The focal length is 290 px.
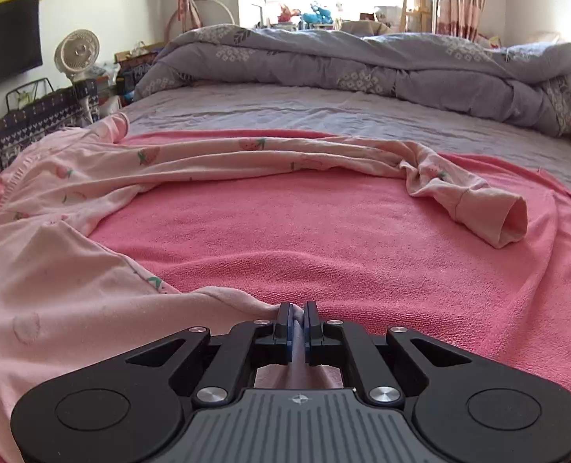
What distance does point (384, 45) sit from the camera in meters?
0.73

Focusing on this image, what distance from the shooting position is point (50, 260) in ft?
0.57

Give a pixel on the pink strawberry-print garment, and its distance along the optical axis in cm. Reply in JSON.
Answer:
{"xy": [97, 188], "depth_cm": 28.8}

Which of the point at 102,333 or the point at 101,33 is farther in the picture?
the point at 101,33

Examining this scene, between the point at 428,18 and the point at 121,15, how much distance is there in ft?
7.76

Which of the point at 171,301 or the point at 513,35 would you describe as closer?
the point at 171,301

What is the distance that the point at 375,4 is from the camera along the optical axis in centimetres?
191.9

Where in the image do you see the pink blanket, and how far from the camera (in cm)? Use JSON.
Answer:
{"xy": [333, 235], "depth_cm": 23.3}

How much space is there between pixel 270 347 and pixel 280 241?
142mm

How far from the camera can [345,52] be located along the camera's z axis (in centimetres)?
75.8

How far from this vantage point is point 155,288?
0.17 metres

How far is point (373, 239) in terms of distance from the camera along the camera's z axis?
0.23 metres

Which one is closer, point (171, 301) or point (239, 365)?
point (239, 365)

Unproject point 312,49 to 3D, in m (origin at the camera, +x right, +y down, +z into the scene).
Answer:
(0.076, -0.562, 0.779)

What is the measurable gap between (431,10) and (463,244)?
221.6cm

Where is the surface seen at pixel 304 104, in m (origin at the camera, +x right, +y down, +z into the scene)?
(0.041, -0.295, 0.640)

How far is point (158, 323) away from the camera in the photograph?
0.15m

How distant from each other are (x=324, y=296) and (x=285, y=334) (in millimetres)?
86

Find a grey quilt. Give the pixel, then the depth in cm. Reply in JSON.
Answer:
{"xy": [372, 62], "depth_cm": 73.9}

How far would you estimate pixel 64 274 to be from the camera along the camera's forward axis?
6.85 inches
